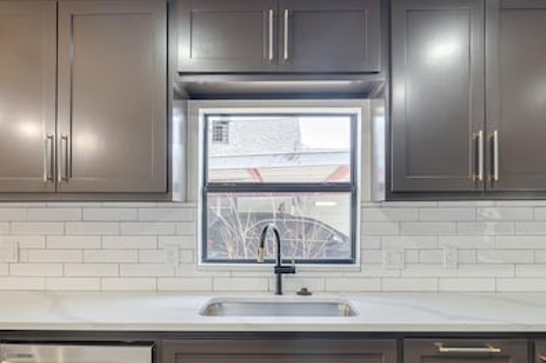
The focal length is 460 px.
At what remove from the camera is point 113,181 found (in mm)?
2130

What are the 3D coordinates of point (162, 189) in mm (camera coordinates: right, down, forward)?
(-515, 40, 2134)

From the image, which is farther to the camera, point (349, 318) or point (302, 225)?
point (302, 225)

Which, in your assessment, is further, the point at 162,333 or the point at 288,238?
the point at 288,238

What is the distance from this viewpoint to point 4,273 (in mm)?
2458

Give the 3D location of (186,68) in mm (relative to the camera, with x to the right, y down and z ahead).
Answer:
(-398, -517, 2149)

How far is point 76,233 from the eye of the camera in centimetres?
247

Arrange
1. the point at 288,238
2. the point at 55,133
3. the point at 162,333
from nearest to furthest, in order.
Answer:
1. the point at 162,333
2. the point at 55,133
3. the point at 288,238

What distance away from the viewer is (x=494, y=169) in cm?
213

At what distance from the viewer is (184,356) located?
5.86 feet

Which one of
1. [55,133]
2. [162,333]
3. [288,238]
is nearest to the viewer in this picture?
[162,333]

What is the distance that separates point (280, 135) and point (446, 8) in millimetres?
1024

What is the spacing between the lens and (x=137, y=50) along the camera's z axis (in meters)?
2.16

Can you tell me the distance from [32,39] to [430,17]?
184cm

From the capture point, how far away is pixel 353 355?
1.79 meters

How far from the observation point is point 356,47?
215cm

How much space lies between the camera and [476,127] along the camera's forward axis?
214 centimetres

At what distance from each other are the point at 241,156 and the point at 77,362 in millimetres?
1347

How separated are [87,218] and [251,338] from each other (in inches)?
48.0

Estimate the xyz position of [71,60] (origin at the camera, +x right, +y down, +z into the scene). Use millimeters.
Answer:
(-938, -560, 2154)

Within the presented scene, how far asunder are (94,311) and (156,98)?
987mm

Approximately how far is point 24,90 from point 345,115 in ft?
5.36
